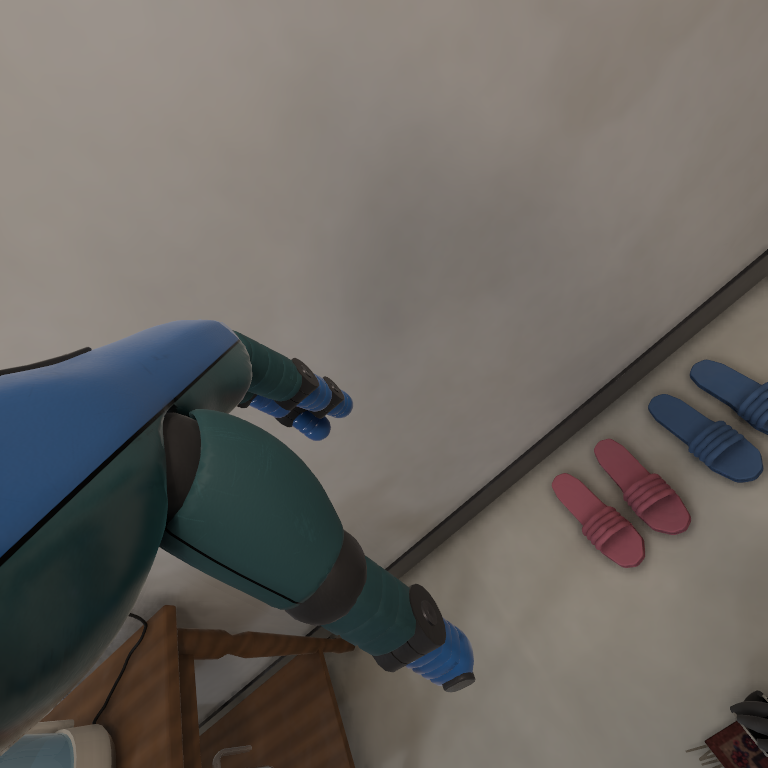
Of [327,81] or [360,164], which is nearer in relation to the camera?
[327,81]

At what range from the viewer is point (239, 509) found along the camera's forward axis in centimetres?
8.0

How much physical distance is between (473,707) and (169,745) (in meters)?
0.663

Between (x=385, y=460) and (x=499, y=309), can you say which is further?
(x=385, y=460)

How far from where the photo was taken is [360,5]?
0.420m

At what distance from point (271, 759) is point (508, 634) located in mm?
673

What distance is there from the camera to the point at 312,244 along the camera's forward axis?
547 mm

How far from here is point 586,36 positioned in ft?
1.725

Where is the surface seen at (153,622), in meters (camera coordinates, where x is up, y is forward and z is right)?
(-0.470, 0.835, -0.455)

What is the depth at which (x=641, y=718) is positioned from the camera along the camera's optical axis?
822mm

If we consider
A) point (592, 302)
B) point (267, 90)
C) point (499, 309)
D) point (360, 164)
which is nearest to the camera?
point (267, 90)

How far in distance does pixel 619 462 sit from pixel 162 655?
1.052 meters

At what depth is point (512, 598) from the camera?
1049 millimetres

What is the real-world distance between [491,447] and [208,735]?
1.151 meters

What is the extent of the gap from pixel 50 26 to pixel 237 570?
0.490 metres

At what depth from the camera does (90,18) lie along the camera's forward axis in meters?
0.355

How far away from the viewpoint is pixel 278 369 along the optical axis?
152 mm

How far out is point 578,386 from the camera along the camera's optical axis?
101.7cm

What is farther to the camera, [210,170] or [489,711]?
[489,711]

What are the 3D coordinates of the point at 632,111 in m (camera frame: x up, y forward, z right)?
(0.397, 0.617, 0.362)

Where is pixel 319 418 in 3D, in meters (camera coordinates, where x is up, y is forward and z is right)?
(-0.016, 0.196, -0.030)

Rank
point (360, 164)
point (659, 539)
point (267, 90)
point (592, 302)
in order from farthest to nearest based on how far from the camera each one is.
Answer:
point (659, 539) > point (592, 302) > point (360, 164) > point (267, 90)

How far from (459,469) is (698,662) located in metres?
0.573
